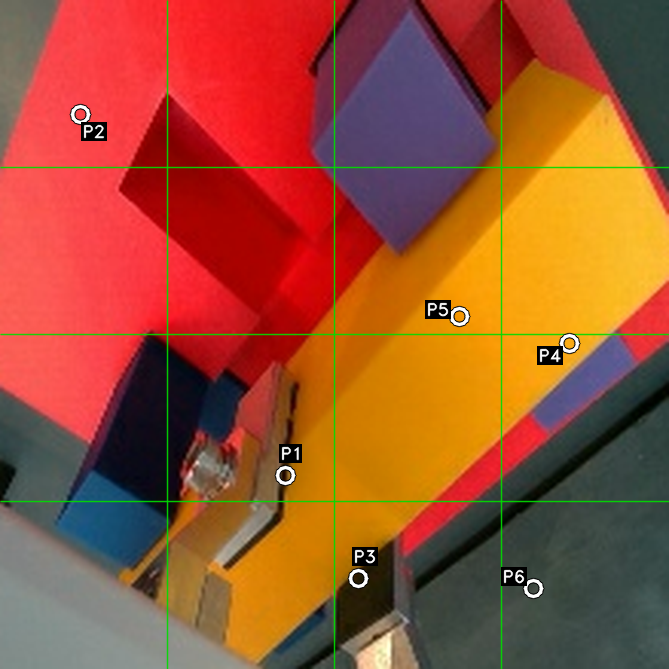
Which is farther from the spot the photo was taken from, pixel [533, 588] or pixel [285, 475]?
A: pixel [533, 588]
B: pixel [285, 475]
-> A
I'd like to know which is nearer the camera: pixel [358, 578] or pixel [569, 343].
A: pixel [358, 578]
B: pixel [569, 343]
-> B
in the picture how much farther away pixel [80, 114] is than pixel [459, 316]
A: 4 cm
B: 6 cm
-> B
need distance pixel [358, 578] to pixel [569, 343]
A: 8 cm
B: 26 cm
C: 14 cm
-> A
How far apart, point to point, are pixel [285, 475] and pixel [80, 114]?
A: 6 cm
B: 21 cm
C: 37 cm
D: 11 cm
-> D
